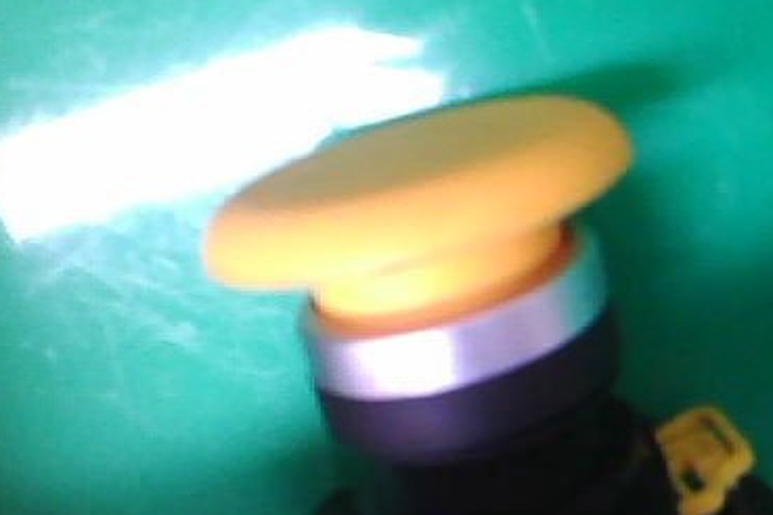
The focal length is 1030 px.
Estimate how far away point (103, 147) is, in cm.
11.4
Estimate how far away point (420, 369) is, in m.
0.091
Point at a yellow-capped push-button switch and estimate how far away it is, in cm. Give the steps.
Pixel: (420, 220)
Opposite edges: (222, 279), (629, 157)
Size in the image = √((629 - 222)² + (279 - 157)²) = 425 px
Actual size ≈ 3.9 cm
Distance = focal length × actual size / size in the image = 1030 × 3.9 / 425 = 9.5 cm
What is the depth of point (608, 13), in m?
0.111
